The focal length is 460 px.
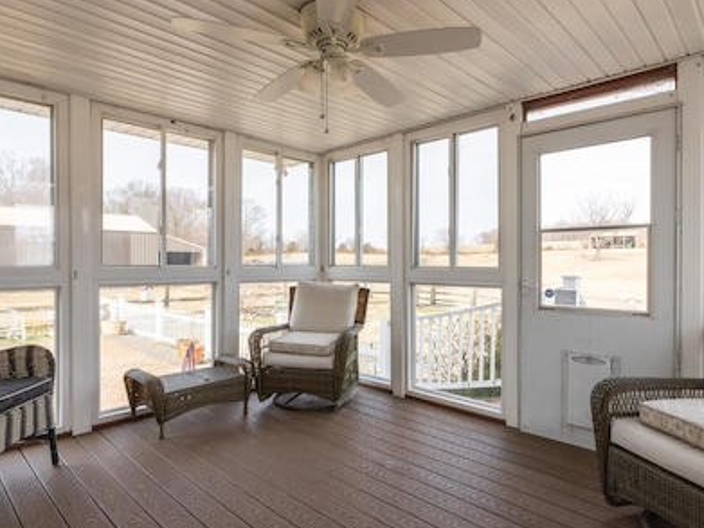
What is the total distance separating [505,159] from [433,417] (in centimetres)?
221

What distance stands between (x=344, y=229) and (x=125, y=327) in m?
2.36

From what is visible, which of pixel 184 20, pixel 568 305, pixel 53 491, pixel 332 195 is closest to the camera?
pixel 184 20

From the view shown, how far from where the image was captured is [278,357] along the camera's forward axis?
13.4 ft

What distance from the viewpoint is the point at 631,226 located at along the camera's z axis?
2971 millimetres

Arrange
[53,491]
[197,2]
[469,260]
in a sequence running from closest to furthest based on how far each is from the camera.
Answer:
[197,2], [53,491], [469,260]

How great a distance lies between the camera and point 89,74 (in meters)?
3.22

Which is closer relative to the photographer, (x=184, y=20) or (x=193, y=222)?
(x=184, y=20)

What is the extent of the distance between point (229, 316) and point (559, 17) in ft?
11.9

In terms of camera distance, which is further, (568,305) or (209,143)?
(209,143)

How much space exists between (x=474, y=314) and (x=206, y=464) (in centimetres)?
253

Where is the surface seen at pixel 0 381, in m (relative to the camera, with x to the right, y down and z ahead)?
(-2.12, 0.71, 3.00)

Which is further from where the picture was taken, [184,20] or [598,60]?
[598,60]

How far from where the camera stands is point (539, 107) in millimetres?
3443

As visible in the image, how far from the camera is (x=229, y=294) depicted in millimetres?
4521

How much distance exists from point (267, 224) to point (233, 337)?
124cm

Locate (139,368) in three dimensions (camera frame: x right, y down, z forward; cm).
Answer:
(-176, 87, 404)

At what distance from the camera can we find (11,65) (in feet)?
10.2

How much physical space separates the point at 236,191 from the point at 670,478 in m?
3.96

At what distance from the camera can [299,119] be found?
4.15 meters

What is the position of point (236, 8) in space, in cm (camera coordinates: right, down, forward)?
(-55, -125, 228)

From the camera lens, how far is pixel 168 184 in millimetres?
4216

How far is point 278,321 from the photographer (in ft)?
16.6
